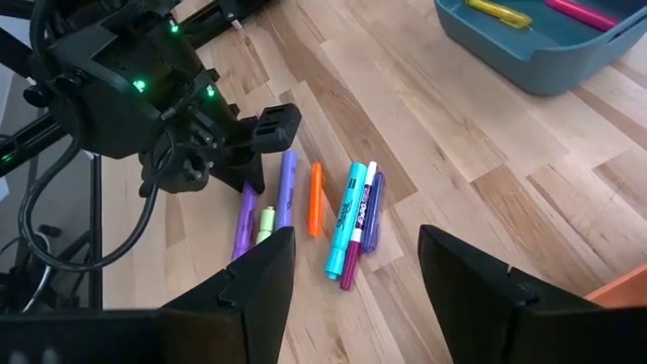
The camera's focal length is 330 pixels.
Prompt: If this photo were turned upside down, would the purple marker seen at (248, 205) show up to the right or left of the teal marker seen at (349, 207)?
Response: Right

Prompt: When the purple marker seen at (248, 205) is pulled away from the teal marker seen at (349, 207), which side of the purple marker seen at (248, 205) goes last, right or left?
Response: Right

